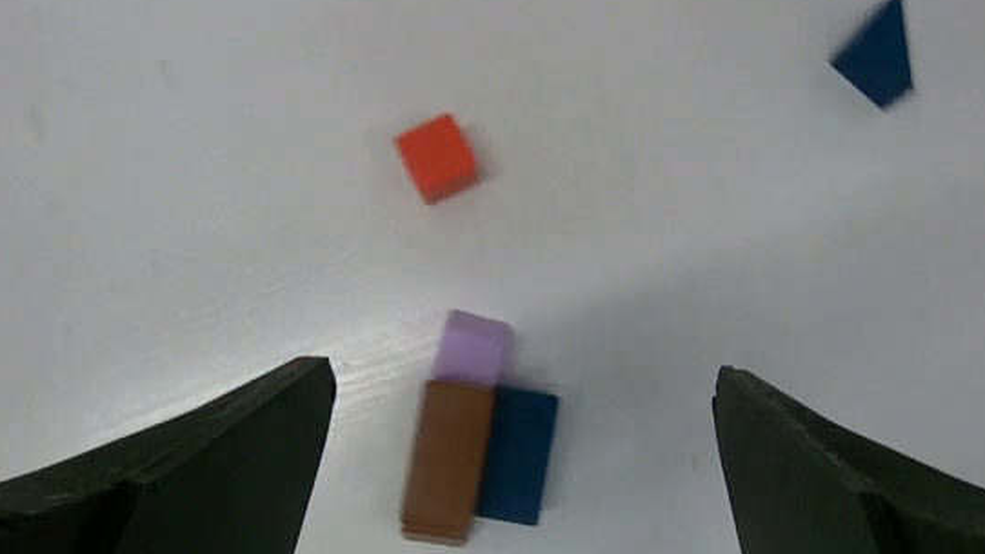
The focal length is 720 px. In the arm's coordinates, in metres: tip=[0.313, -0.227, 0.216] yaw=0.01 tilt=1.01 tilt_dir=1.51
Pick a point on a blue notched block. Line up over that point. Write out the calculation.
Blue notched block: at (520, 424)
Spot straight below the gripper: (492, 383)
Error right in the image: about 0.013 m
Error up in the image: about -0.018 m
Image right, in the arm's axes = (cos(yaw), sin(yaw)) = (cos(0.01), sin(0.01)) = (1.000, 0.010)
Image up, in the arm's axes = (-sin(yaw), cos(yaw)) = (-0.010, 1.000)
Move = error right * image right + error up * image up = 0.013 * (1.000, 0.010) + (-0.018) * (-0.010, 1.000) = (0.013, -0.018) m
Goal = tip + move = (0.313, -0.227) + (0.013, -0.018) = (0.326, -0.245) m
Length of the move = sqrt(0.013^2 + (-0.018)^2) = 0.022 m
Lined up before the move (within 0.02 m)? 0.022 >= 0.02, so no
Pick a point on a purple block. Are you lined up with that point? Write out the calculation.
Purple block: at (477, 342)
Spot straight below the gripper: (492, 383)
Error right in the image: about -0.007 m
Error up in the image: about 0.019 m
Image right, in the arm's axes = (cos(yaw), sin(yaw)) = (cos(0.01), sin(0.01)) = (1.000, 0.010)
Image up, in the arm's axes = (-sin(yaw), cos(yaw)) = (-0.010, 1.000)
Move = error right * image right + error up * image up = -0.007 * (1.000, 0.010) + 0.019 * (-0.010, 1.000) = (-0.007, 0.019) m
Goal = tip + move = (0.313, -0.227) + (-0.007, 0.019) = (0.306, -0.208) m
Length of the move = sqrt((-0.007)^2 + 0.019^2) = 0.02025 m
Lined up (within 0.02 m)? 0.02025 >= 0.02, so no
